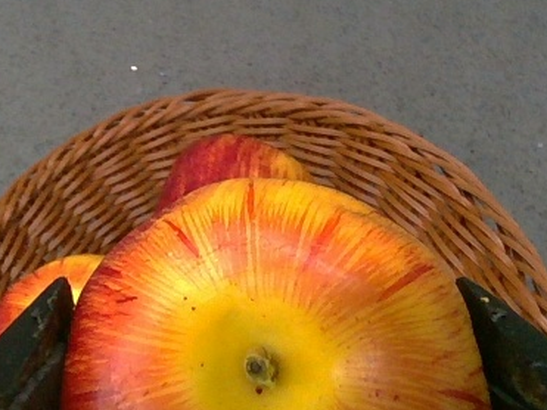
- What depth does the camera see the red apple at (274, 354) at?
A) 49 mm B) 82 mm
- B) 82 mm
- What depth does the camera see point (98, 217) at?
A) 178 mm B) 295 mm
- B) 295 mm
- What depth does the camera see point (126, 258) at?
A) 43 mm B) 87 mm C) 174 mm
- B) 87 mm
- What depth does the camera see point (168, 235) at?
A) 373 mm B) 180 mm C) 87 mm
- C) 87 mm
